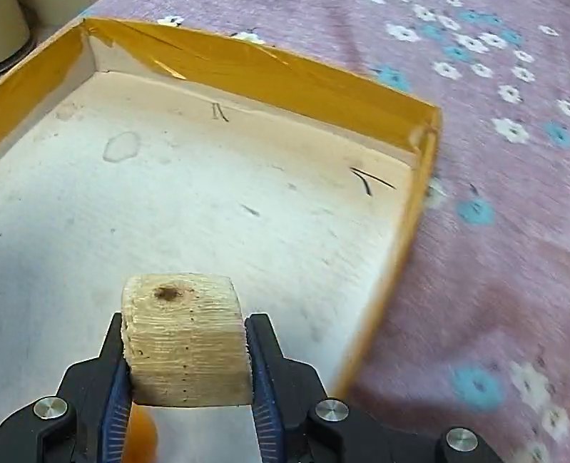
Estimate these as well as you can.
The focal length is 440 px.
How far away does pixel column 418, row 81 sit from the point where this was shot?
26.9 cm.

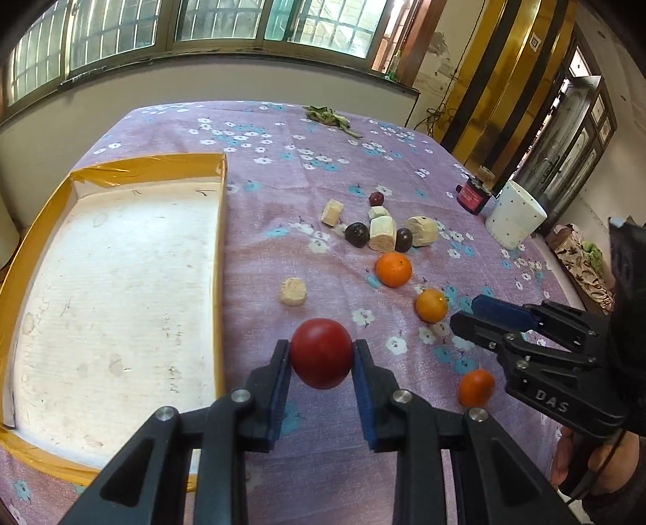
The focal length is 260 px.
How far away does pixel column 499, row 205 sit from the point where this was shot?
37.5 cm.

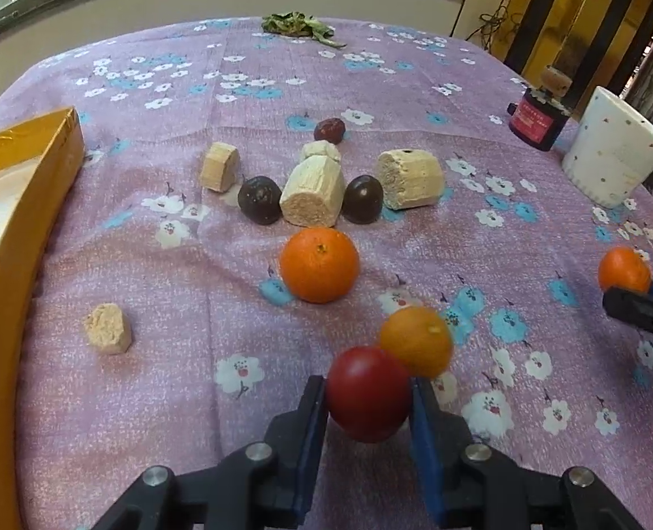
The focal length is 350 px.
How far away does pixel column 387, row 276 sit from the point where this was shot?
17.3 cm.

